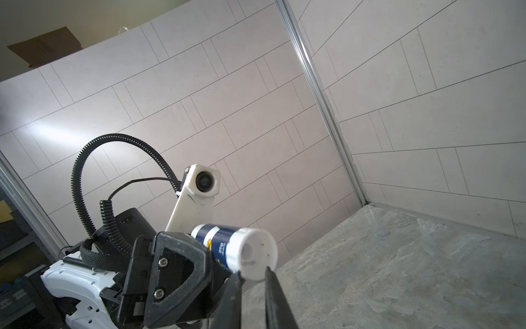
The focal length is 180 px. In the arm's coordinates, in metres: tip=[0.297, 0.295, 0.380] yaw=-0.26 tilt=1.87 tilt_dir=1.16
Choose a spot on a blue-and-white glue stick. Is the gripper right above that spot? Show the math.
Blue-and-white glue stick: at (227, 244)
Going straight down, the gripper lands: below the picture
Gap right in the picture ≈ -0.008 m
Gap up in the picture ≈ 0.018 m
Picture right, in the arm's axes = (cos(yaw), sin(yaw)) = (cos(-0.26), sin(-0.26)) = (0.966, -0.257)
Picture up, in the arm's axes = (-sin(yaw), cos(yaw)) = (0.257, 0.966)
Move = gap right · picture right + gap up · picture up = -0.008 · (0.966, -0.257) + 0.018 · (0.257, 0.966) = (-0.003, 0.019) m
New position = tip + move = (0.297, 0.295) + (-0.003, 0.019) = (0.294, 0.314) m
Distance to move = √((-0.003)² + 0.019²) = 0.019 m
Lined up (within 0.02 m)? 0.019 < 0.02, so yes
